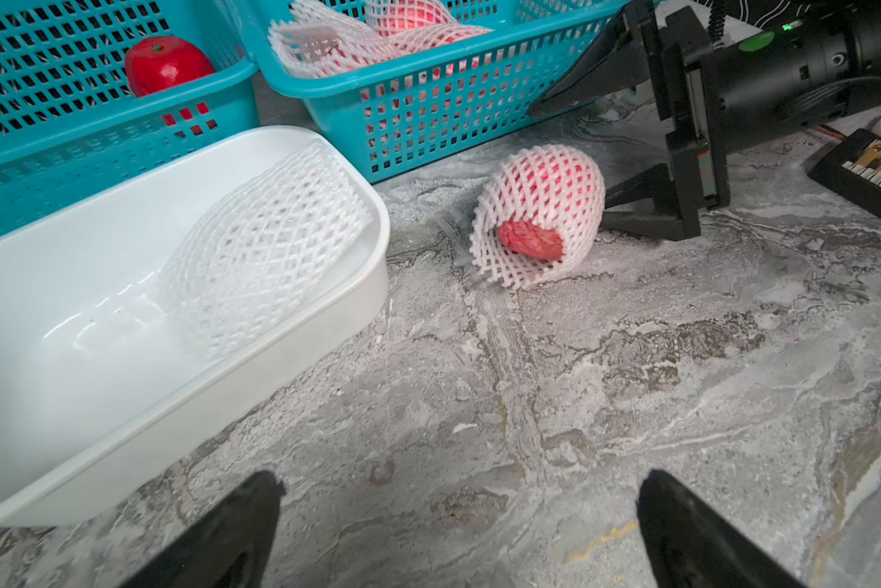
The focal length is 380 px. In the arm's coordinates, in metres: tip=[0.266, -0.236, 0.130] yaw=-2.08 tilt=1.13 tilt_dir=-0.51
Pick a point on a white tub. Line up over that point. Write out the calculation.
White tub: pixel (74, 398)
Going straight down, the gripper lands at: (462, 543)
Error right in the picture ≈ -0.240 m
Error up in the picture ≈ 0.070 m
Picture right, in the arm's axes = (cos(yaw), sin(yaw)) = (cos(-2.08), sin(-2.08)) = (-0.487, -0.873)
Picture up, in the arm's axes = (-sin(yaw), cos(yaw)) = (0.873, -0.487)
Move = error right · picture right + error up · picture up = -0.240 · (-0.487, -0.873) + 0.070 · (0.873, -0.487) = (0.178, 0.175) m
Goal = tip + move = (0.266, -0.236) + (0.178, 0.175) = (0.444, -0.061) m
Length of the move = √(0.178² + 0.175²) = 0.250 m
Lined up before the move (within 0.02 m)? 0.250 ≥ 0.02, so no
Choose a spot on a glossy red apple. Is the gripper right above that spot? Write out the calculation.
Glossy red apple: pixel (163, 60)
Going straight down, the gripper lands at: (462, 543)
Error right in the picture ≈ -0.261 m
Error up in the picture ≈ 0.325 m
Picture right, in the arm's axes = (cos(yaw), sin(yaw)) = (cos(-2.08), sin(-2.08)) = (-0.487, -0.873)
Picture up, in the arm's axes = (-sin(yaw), cos(yaw)) = (0.873, -0.487)
Move = error right · picture right + error up · picture up = -0.261 · (-0.487, -0.873) + 0.325 · (0.873, -0.487) = (0.411, 0.070) m
Goal = tip + move = (0.266, -0.236) + (0.411, 0.070) = (0.677, -0.166) m
Length of the move = √(0.411² + 0.070²) = 0.417 m
Lined up (within 0.02 m)? 0.417 ≥ 0.02, so no
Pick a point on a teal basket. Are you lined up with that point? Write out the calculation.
Teal basket: pixel (33, 156)
Going straight down, the gripper lands at: (462, 543)
Error right in the picture ≈ -0.244 m
Error up in the picture ≈ 0.165 m
Picture right, in the arm's axes = (cos(yaw), sin(yaw)) = (cos(-2.08), sin(-2.08)) = (-0.487, -0.873)
Picture up, in the arm's axes = (-sin(yaw), cos(yaw)) = (0.873, -0.487)
Move = error right · picture right + error up · picture up = -0.244 · (-0.487, -0.873) + 0.165 · (0.873, -0.487) = (0.263, 0.133) m
Goal = tip + move = (0.266, -0.236) + (0.263, 0.133) = (0.529, -0.103) m
Length of the move = √(0.263² + 0.133²) = 0.295 m
Lined up (within 0.02 m)? 0.295 ≥ 0.02, so no
